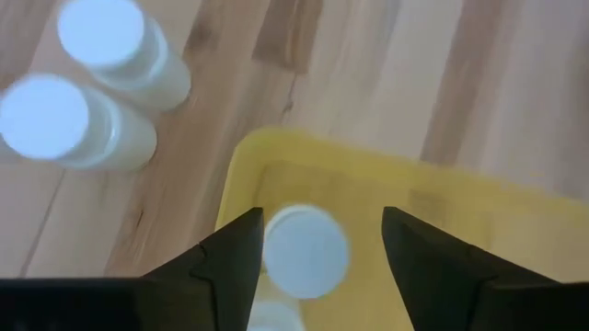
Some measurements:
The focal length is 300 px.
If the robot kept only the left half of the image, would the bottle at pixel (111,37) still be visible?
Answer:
Yes.
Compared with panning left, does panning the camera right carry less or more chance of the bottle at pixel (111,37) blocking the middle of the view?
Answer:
Less.
